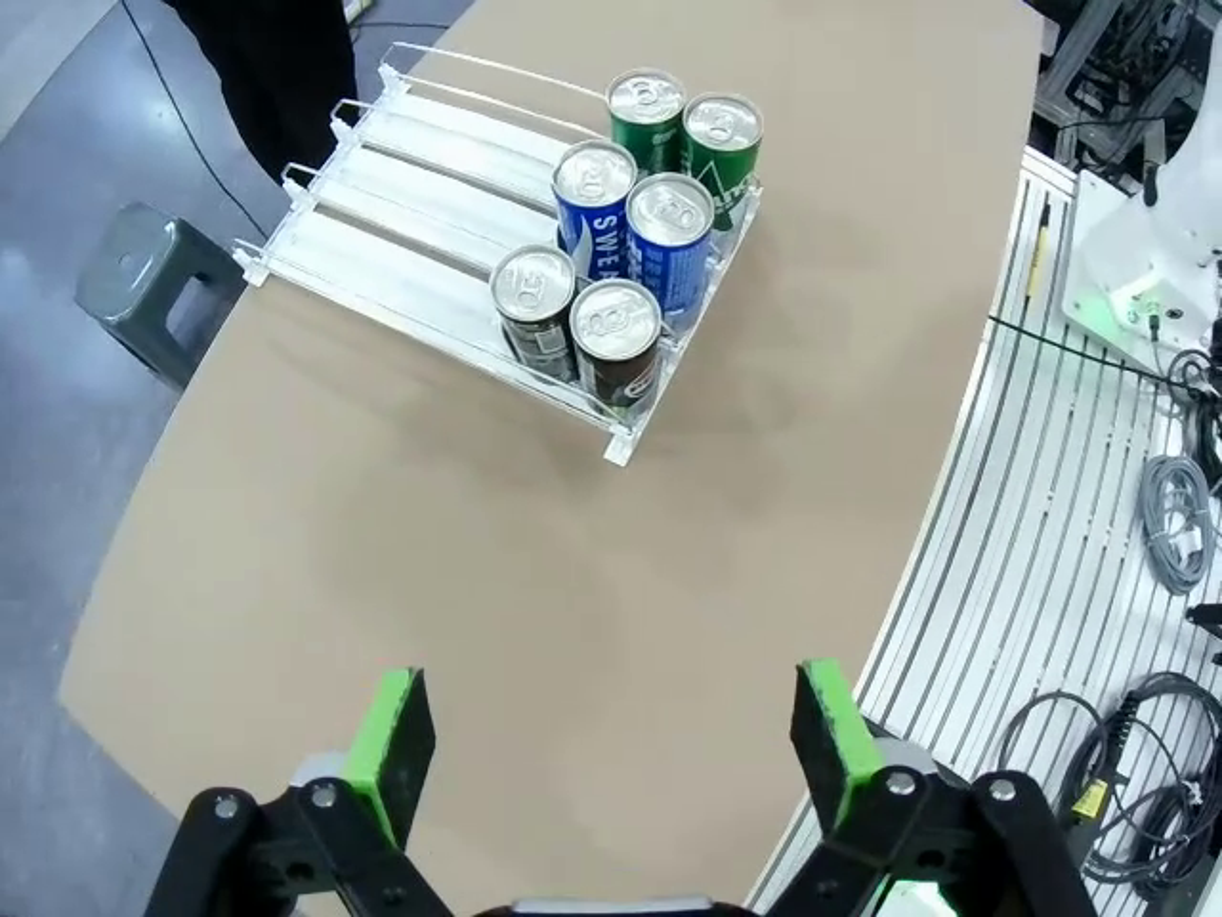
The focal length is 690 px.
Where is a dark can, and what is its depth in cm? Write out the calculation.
Position in the image: (617, 316)
Edge pixels: (577, 347), (657, 347)
Size in the image = 657 - 577 = 80 px
Physical size ≈ 4.5 cm
Depth = focal length * physical size / size in the image = 690 * 4.5 / 80 = 38.8 cm
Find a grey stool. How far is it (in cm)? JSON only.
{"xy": [149, 253], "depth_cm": 111.3}
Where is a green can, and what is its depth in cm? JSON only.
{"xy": [722, 125], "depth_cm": 39.7}
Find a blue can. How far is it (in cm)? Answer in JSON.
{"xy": [596, 172], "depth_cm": 39.1}
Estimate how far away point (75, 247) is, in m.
1.633
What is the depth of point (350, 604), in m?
0.477
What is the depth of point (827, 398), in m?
0.503
